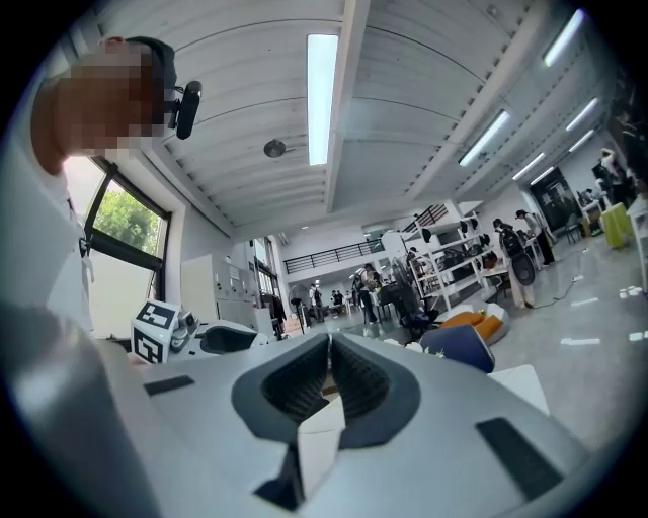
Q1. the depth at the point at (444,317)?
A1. 2.170 m.

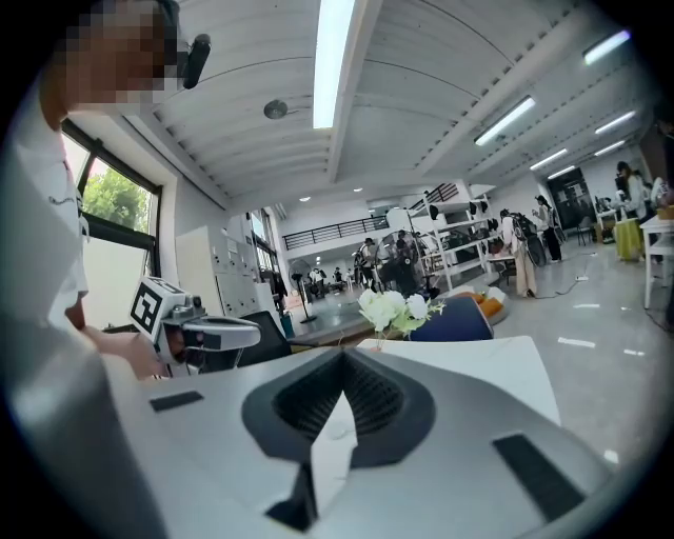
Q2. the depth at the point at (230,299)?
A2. 1.318 m.

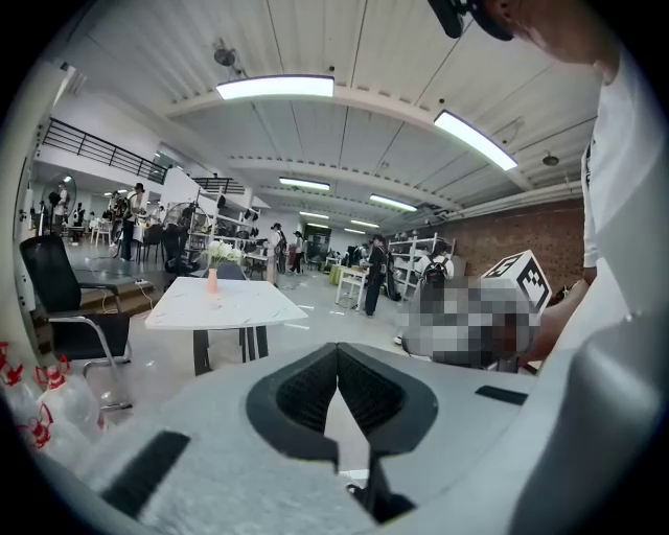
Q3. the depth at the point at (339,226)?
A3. 5.597 m.

